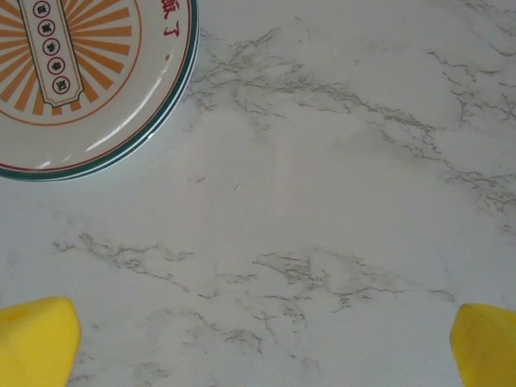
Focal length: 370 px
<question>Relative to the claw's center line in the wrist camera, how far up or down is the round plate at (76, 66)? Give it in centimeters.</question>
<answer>Up: 3.1 centimetres</answer>
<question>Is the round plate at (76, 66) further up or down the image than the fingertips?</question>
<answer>Up</answer>
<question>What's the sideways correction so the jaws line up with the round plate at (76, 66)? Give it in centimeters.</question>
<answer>Left: 13.0 centimetres</answer>
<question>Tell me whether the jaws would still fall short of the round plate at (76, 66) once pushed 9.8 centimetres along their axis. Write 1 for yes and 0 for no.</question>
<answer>1</answer>
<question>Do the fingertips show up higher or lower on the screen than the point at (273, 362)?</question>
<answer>Higher</answer>
